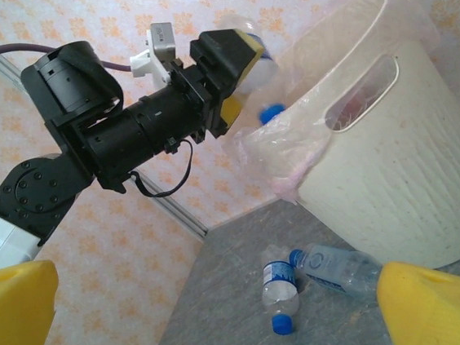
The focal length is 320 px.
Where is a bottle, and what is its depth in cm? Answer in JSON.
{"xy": [280, 300], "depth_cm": 52.2}
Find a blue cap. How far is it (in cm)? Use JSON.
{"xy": [282, 322], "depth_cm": 49.2}
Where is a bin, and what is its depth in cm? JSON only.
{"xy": [391, 182], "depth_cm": 34.1}
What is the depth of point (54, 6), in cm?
75.6
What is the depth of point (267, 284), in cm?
54.7
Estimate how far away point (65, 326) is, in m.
0.744
